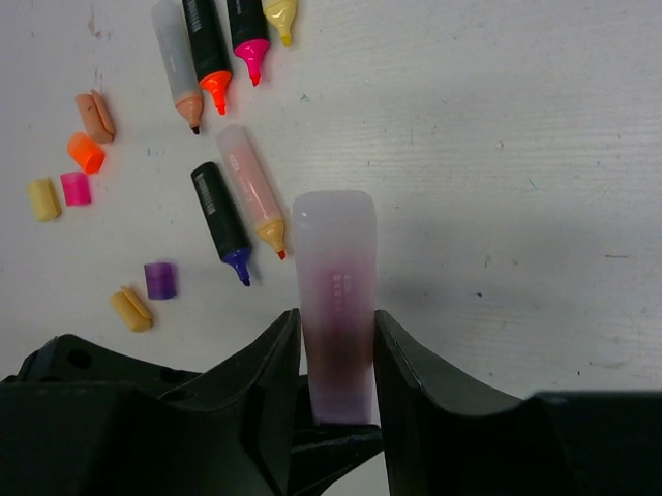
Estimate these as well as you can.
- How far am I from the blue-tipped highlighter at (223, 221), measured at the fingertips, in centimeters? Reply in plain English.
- The blue-tipped highlighter at (223, 221) is 17.7 centimeters away.
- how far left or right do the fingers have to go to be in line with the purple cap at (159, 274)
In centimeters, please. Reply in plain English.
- For the purple cap at (159, 274): 15.0 centimeters to the left.
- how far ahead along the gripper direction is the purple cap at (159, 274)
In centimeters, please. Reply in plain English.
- It's 12.3 centimeters.
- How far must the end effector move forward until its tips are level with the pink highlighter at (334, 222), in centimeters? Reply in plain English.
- About 0.7 centimeters along the axis.
